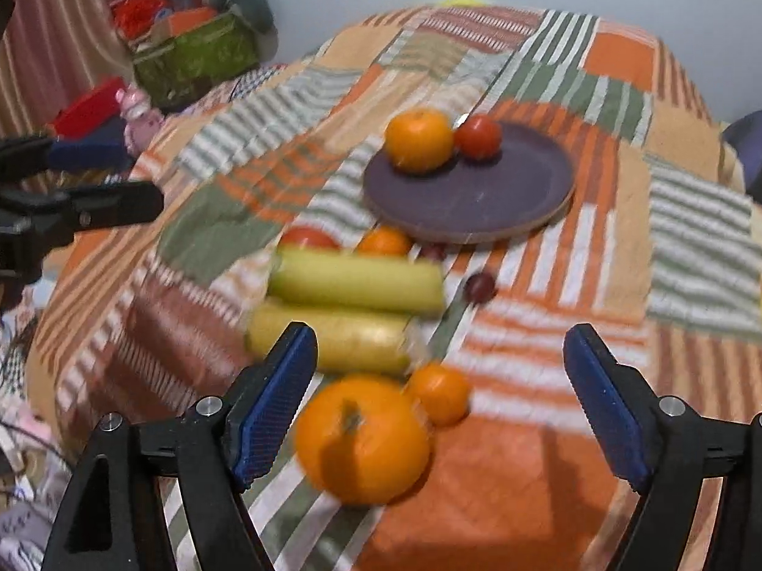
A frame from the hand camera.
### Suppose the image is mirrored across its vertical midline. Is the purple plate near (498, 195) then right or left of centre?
Left

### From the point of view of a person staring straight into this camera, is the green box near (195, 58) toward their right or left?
Right

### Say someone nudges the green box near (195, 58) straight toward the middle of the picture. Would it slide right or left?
Right

